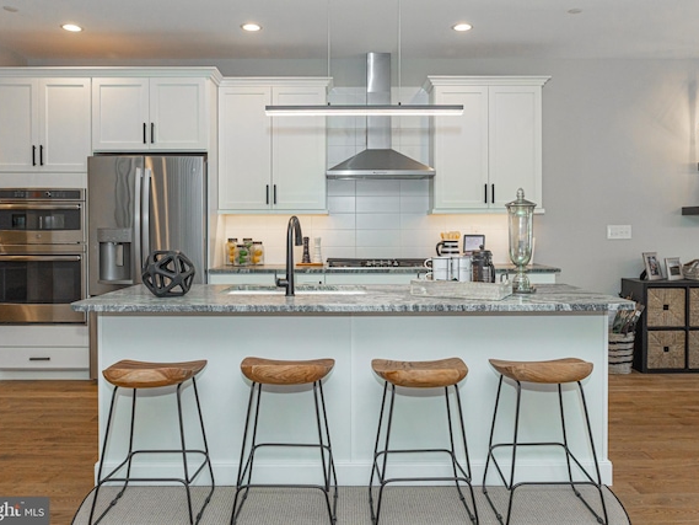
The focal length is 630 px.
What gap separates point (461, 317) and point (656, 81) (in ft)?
12.3

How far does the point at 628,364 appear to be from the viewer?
16.7 feet

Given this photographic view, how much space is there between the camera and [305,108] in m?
3.45

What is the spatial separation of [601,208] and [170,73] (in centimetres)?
374

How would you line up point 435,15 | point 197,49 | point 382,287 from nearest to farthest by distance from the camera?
1. point 382,287
2. point 435,15
3. point 197,49

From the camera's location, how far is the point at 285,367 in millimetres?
2458

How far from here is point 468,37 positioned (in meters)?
4.83

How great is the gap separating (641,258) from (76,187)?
473 centimetres

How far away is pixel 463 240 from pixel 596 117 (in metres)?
1.57

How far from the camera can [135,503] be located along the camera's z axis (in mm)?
2754

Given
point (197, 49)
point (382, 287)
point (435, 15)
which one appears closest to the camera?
point (382, 287)

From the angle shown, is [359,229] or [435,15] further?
[359,229]

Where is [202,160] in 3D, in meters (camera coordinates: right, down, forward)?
(-1.10, -0.76, 4.74)

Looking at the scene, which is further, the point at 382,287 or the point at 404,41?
the point at 404,41

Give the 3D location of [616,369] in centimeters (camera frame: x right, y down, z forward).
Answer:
(217, 87, 511)

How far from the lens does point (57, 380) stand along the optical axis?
5006mm

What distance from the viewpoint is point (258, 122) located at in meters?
5.08

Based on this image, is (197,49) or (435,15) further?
(197,49)

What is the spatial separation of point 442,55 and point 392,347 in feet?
10.8

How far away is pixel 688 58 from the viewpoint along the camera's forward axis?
5343 mm

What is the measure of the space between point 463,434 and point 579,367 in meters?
0.54

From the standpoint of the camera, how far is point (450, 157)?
5072 mm

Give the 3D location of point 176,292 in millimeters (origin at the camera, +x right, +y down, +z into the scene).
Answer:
(-811, 138, 2970)
